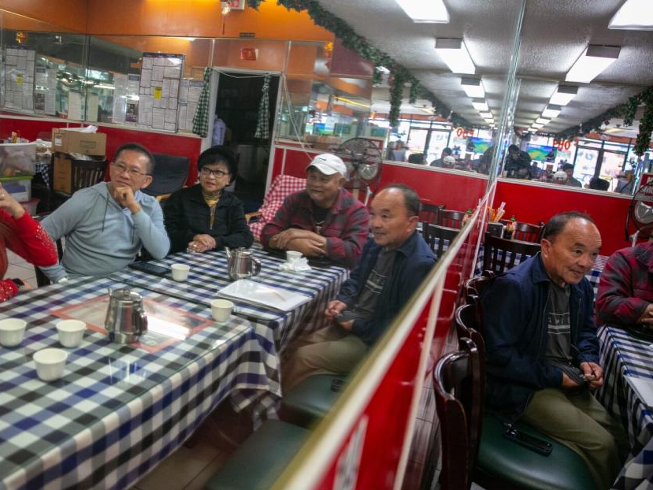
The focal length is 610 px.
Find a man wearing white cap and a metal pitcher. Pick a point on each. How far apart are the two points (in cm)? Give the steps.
Man wearing white cap: pixel (320, 217), depth: about 340.2 cm
Metal pitcher: pixel (125, 316), depth: about 194.7 cm
Difference in the image plane: about 82.9 cm
Depth difference = 340.2 - 194.7 = 145.5 cm
Total distance = sqrt(difference in the image plane^2 + depth difference^2) = sqrt(82.9^2 + 145.5^2) = 167.5 cm
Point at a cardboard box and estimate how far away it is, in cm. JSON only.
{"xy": [78, 142], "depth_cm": 484.3}
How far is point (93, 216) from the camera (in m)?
3.058
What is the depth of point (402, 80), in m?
2.342
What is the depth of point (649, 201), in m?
5.615
